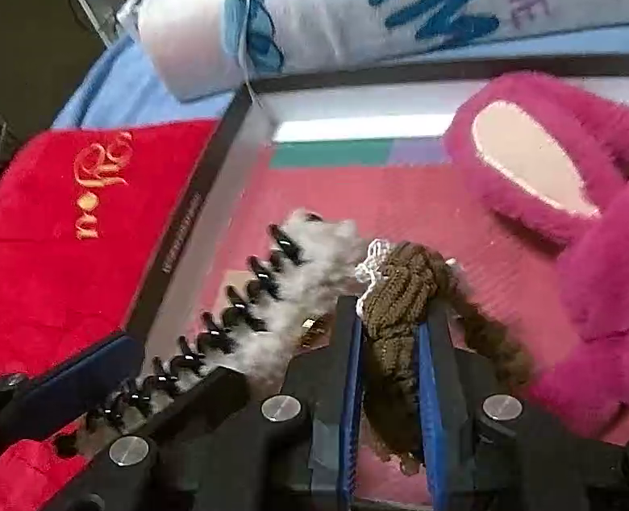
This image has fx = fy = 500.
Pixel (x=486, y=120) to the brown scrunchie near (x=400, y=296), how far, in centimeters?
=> 9.9
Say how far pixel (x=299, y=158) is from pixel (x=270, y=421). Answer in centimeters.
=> 21.5
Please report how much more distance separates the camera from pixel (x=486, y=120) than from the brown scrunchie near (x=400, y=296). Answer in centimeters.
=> 6.1
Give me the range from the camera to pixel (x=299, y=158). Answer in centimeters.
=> 28.0
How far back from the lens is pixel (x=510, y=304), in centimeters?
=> 19.2
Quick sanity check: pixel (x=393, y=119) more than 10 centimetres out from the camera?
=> yes
